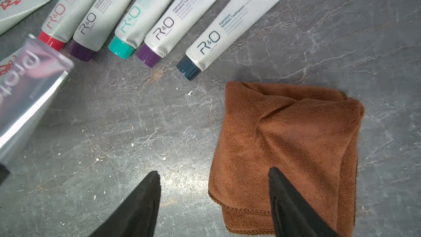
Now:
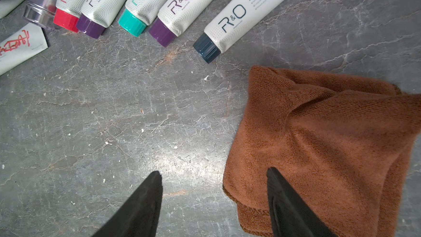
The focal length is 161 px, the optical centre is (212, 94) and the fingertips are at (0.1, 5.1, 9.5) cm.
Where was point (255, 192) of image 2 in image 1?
[235, 192]
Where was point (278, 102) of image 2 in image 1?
[248, 111]
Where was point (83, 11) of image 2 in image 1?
[75, 38]
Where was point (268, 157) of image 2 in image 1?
[244, 161]
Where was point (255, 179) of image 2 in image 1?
[235, 181]
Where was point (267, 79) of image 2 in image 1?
[239, 93]
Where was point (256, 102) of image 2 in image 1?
[231, 112]
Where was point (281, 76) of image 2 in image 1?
[251, 89]
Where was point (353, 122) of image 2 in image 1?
[309, 125]
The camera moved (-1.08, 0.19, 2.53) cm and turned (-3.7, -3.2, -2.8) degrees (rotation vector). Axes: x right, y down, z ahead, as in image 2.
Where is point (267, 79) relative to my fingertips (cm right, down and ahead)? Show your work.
Match in image 1: (239, 93)
Lens distortion: small
With the camera's turn undone = (239, 93) rotated by (3.7, 3.2, 2.8) degrees = (249, 84)
Disparity in x = 249 - 267 = -18 px
Pixels from centre = 249 - 212 = 37 px
Depth = (focal length × move right - pixels from centre × move ahead) / disparity = (161 × (-1.08) - 37 × 2.53) / (-18) = (-173.88 - 93.61) / (-18) = -267.49 / (-18) = 14.9 cm
Right of the camera = (x - centre x) × depth / focal length = (267 - 212) × 14.9 / 161 = 5.1 cm
Down from the camera = (y - centre y) × depth / focal length = (79 - 94) × 14.9 / 161 = -1.4 cm
Offset = (right, down, depth) - fingertips = (5.1, -1.4, 14.9) - (0.1, 5.1, 9.5) = (5.0, -6.5, 5.4) cm
Between the fingers? no
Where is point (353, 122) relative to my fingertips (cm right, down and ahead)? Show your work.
Match in image 1: (309, 125)
Lens distortion: small
With the camera's turn undone = (309, 125) rotated by (3.7, 3.2, 2.8) degrees = (319, 120)
Disparity in x = 319 - 353 = -34 px
Pixels from centre = 319 - 212 = 107 px
Depth = (focal length × move right - pixels from centre × move ahead) / disparity = (161 × (-1.08) - 107 × 2.53) / (-34) = (-173.88 - 270.71) / (-34) = -444.59 / (-34) = 13.1 cm
Right of the camera ≈ 11.5 cm
Down from the camera ≈ 2.1 cm
Offset = (right, down, depth) - fingertips = (11.5, 2.1, 13.1) - (0.1, 5.1, 9.5) = (11.4, -3.0, 3.6) cm
Between the fingers? no
